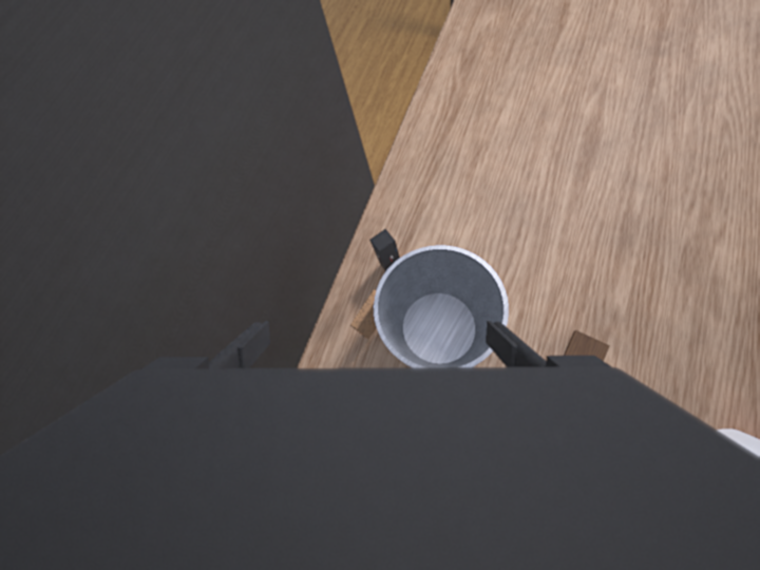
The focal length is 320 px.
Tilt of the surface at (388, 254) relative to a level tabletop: 90 deg
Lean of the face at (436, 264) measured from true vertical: 4 deg
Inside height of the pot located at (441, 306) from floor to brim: 82 millimetres
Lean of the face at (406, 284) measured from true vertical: 9 deg
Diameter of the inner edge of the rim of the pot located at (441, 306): 94 millimetres
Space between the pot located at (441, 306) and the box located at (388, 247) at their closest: 28 millimetres
